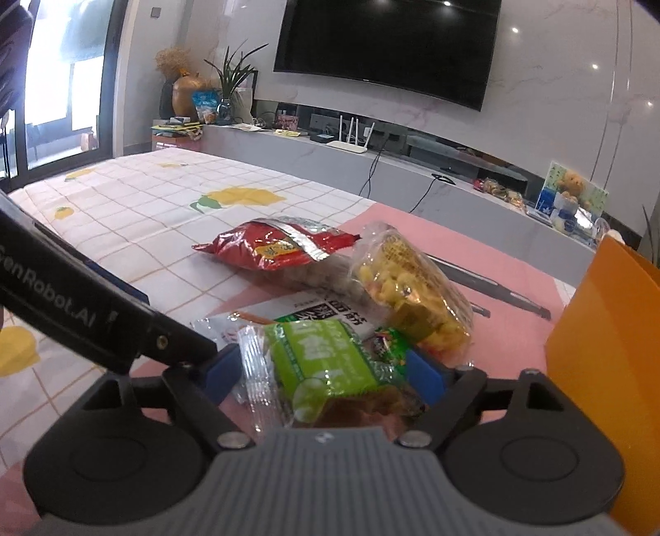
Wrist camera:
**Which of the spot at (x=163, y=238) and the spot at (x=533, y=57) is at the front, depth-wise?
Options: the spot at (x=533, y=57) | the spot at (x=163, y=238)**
the spot at (x=163, y=238)

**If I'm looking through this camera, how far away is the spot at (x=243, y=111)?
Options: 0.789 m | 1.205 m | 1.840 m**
1.840 m

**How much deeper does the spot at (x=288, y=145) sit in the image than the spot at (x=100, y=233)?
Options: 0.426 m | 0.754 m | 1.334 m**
1.334 m

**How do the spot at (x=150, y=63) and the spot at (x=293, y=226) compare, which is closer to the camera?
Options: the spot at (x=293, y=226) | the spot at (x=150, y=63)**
the spot at (x=293, y=226)

